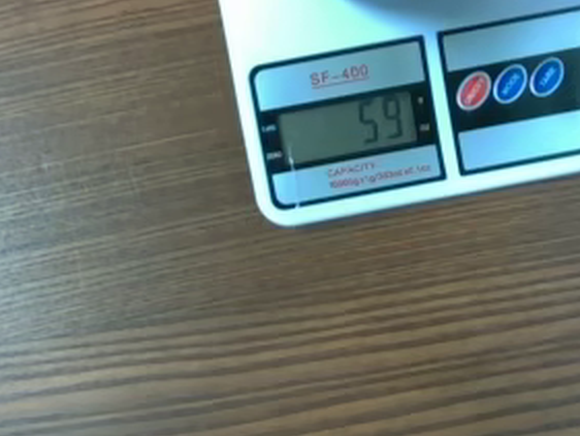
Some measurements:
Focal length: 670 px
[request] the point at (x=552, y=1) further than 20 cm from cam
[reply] yep
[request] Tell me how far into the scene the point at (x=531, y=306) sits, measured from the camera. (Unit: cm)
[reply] 27.3
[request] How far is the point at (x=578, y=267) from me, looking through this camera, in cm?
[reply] 27.4
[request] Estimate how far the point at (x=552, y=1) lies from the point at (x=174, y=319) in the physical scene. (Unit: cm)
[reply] 19.3
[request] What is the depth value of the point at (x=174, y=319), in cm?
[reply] 27.2
